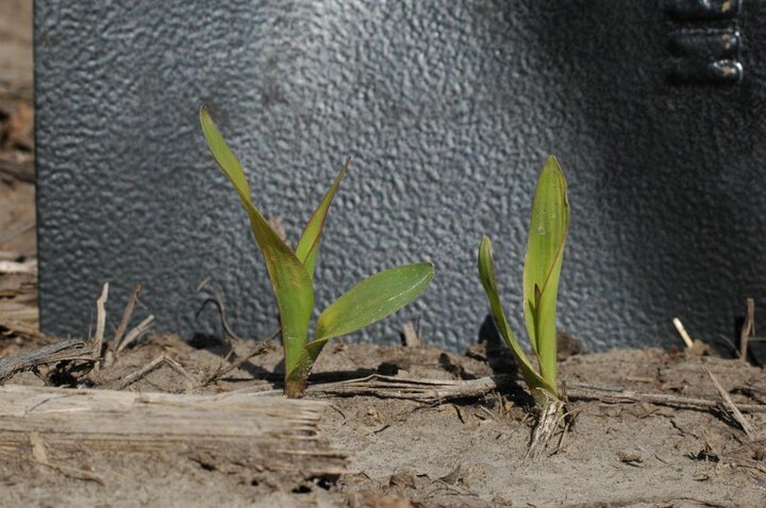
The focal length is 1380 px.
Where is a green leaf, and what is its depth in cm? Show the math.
Position in the image: (272, 253)
Opposite edges: (202, 106), (304, 344)
Apparent size = √((304 − 202)² + (344 − 106)²) = 259 px
True size ≈ 6.0 cm
Depth = focal length × true size ÷ apparent size = 1380 × 6.0 ÷ 259 = 32.0 cm
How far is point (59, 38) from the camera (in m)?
0.392
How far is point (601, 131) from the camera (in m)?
0.399
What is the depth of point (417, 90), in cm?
40.0
